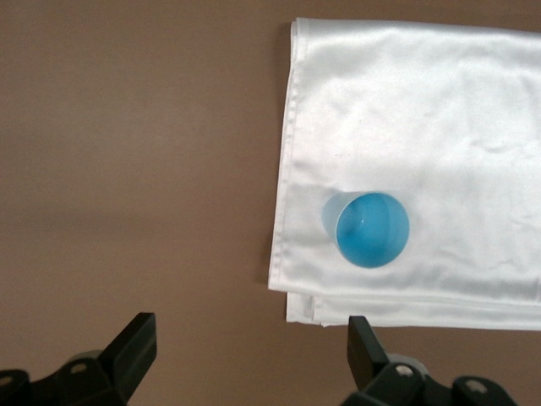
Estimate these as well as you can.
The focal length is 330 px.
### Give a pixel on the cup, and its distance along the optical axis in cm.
<368, 228>, 38.9 centimetres

